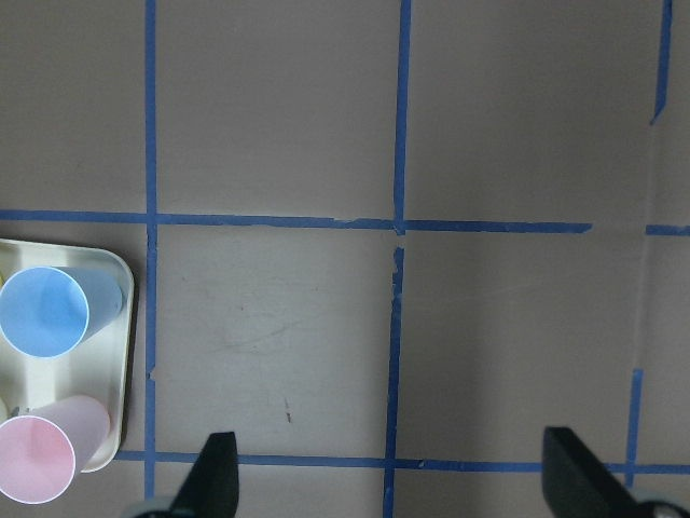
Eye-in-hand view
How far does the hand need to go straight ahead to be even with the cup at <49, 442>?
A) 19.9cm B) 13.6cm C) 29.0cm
C
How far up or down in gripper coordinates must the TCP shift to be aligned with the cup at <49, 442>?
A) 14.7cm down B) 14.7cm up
A
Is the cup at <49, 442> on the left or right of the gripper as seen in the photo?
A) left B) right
A
